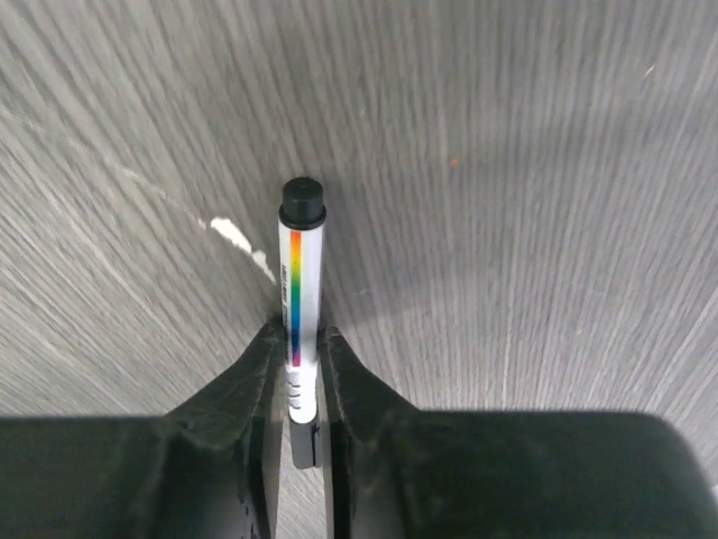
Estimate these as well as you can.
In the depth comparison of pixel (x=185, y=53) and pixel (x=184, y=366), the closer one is pixel (x=185, y=53).
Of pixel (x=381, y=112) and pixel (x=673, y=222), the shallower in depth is pixel (x=381, y=112).
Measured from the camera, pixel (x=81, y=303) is 0.128 m away.
